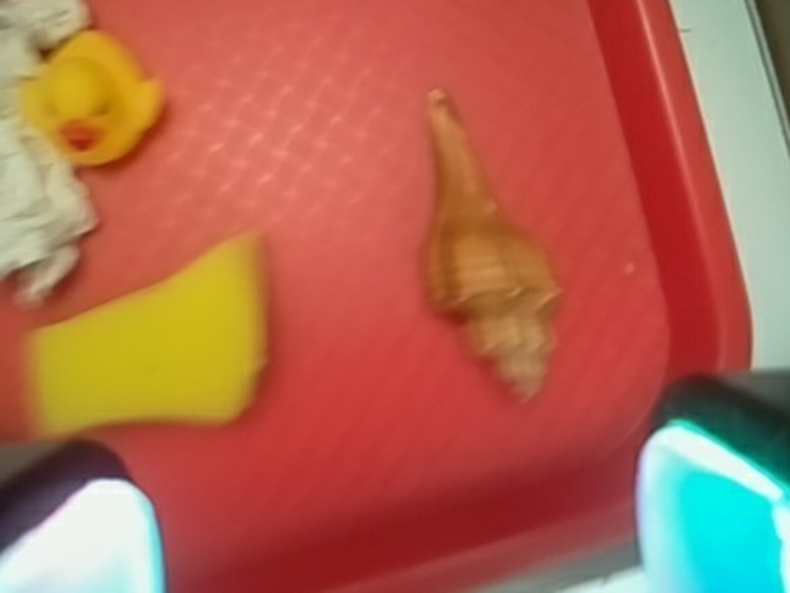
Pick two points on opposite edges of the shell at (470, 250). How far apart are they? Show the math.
Physical span ≈ 3.1 cm
Endpoints: (426, 278), (513, 225)
Apparent span = sqrt((513 - 426)^2 + (278 - 225)^2) = 102 px
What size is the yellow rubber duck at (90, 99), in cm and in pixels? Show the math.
Physical span ≈ 3.5 cm
Endpoints: (50, 59), (135, 144)
Apparent span = sqrt((135 - 50)^2 + (144 - 59)^2) = 120 px
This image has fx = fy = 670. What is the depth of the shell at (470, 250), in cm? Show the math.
Depth = focal length * physical span / apparent span = 670 * 3.1 / 102 = 20.4 cm
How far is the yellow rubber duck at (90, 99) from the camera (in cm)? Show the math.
Depth = focal length * physical span / apparent span = 670 * 3.5 / 120 = 19.5 cm
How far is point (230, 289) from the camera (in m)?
0.189
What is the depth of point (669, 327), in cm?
21.6
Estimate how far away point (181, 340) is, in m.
0.188
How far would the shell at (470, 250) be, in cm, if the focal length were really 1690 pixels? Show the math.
Depth = focal length * physical span / apparent span = 1690 * 3.1 / 102 = 51.4 cm
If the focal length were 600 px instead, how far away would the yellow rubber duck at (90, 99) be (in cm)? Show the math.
Depth = focal length * physical span / apparent span = 600 * 3.5 / 120 = 17.5 cm
